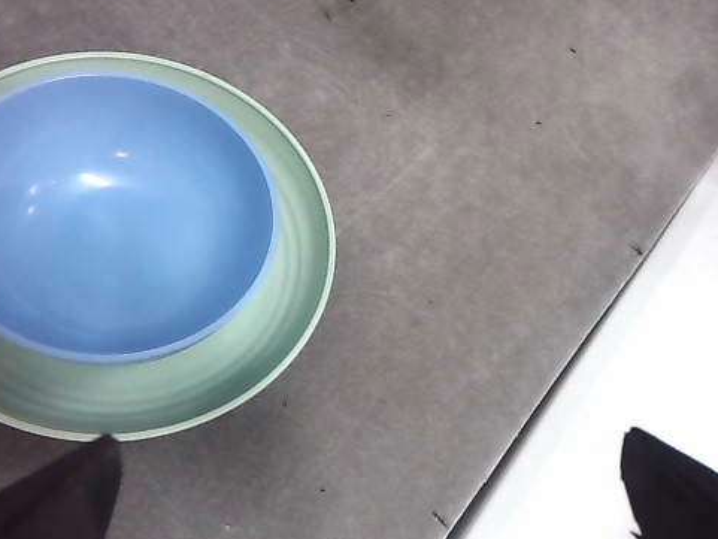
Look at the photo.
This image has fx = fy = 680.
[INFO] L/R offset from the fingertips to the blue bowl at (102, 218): 13.3 cm to the left
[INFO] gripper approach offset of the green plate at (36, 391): 16.0 cm
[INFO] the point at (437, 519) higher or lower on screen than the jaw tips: lower
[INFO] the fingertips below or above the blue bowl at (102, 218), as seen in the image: below
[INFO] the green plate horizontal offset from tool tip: 15.0 cm to the left
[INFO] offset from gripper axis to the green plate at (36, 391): 15.0 cm to the left, 7.7 cm down
